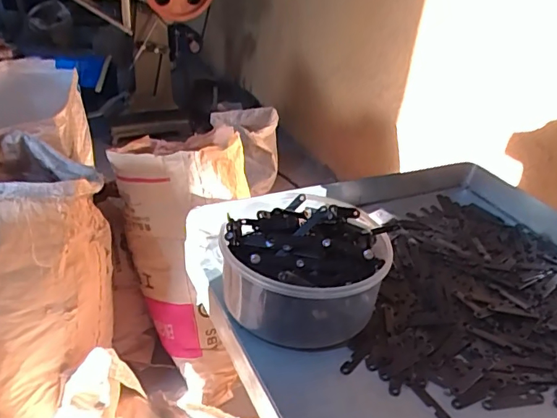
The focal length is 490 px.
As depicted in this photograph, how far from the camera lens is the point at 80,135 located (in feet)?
4.867

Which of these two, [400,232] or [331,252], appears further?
[400,232]

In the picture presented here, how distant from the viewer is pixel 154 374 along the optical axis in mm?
1412

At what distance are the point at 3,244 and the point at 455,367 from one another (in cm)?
87.7

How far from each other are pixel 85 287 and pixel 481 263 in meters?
0.863

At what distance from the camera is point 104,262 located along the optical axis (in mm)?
1140

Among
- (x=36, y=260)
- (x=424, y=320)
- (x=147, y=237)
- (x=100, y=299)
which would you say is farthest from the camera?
(x=147, y=237)

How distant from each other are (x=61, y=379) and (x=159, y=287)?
33.2cm

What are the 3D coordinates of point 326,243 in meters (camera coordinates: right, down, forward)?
(0.039, 0.029, 0.400)

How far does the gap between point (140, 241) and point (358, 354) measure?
3.257 feet

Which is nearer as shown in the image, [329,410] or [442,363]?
[329,410]

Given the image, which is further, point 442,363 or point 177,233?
point 177,233

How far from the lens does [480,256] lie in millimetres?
533

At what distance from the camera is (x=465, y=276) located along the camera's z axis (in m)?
0.499

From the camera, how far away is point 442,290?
47.7 centimetres

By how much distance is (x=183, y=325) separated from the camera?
51.15 inches

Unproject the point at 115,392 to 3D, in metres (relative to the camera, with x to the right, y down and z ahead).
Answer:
(-0.337, 0.380, 1.011)

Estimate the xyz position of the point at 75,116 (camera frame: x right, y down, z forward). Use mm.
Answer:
(-596, -272, 1437)

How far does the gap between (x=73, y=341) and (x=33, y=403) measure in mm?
153

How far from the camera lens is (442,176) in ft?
2.179

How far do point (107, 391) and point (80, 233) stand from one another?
13.24 inches

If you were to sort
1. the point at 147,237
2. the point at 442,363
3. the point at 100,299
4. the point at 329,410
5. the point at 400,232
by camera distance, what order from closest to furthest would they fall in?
the point at 329,410, the point at 442,363, the point at 400,232, the point at 100,299, the point at 147,237

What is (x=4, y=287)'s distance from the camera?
0.975m
